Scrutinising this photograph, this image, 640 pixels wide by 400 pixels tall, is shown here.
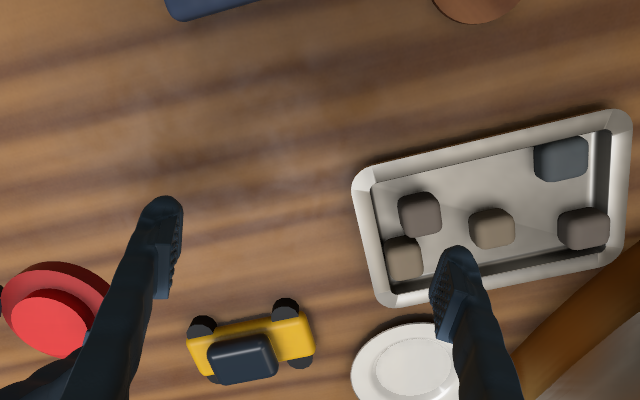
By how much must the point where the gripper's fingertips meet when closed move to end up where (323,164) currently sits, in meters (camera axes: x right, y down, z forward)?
(0.007, -0.055, 0.130)

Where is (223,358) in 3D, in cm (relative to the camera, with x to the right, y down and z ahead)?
(-9.3, 15.2, 33.5)

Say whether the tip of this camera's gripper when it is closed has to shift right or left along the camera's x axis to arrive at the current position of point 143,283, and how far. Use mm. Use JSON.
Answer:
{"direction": "left", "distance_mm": 52}

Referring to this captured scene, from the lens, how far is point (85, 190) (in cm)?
31.3

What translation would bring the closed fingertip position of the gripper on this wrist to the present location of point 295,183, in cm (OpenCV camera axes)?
(-1.8, -3.9, 13.6)

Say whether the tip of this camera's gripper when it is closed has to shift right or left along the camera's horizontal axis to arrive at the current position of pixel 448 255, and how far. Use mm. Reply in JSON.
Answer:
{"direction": "right", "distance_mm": 65}

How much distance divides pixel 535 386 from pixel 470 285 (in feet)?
0.946

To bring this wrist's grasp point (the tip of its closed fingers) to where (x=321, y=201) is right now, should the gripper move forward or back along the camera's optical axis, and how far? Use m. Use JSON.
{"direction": "forward", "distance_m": 0.143}

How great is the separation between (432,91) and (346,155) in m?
0.086

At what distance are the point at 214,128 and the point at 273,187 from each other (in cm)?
7.0

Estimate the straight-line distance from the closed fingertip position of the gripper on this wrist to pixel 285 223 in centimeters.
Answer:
15.3

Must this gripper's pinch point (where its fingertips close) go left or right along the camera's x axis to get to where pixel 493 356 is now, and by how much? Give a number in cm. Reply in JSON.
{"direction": "right", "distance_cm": 5.8}

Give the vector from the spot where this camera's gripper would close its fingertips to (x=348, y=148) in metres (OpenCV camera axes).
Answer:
(0.028, -0.069, 0.125)

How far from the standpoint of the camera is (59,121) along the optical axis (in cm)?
29.1

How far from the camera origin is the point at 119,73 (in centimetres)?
27.7

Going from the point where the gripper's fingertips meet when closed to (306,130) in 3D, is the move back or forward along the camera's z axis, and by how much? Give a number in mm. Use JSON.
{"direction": "forward", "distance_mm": 119}

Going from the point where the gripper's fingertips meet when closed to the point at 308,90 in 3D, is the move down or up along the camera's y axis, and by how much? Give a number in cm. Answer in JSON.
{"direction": "up", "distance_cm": 11.3}

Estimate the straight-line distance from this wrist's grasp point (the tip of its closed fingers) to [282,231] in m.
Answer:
0.157

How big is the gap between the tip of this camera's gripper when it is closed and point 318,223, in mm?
151

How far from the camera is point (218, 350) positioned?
33.6 centimetres
